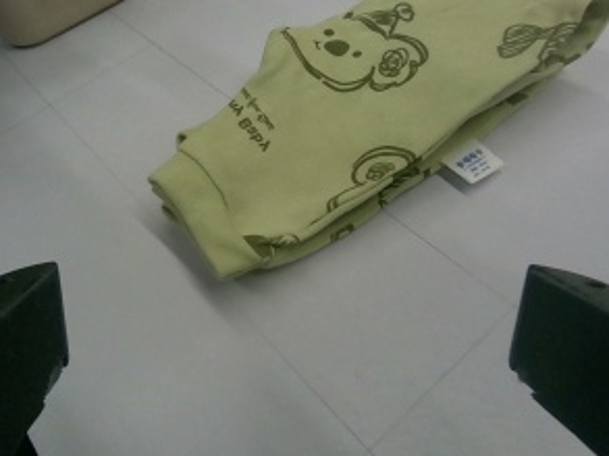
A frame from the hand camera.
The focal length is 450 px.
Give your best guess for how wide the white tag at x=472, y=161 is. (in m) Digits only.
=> 0.021
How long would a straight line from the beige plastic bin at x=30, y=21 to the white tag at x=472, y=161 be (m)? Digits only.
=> 0.335
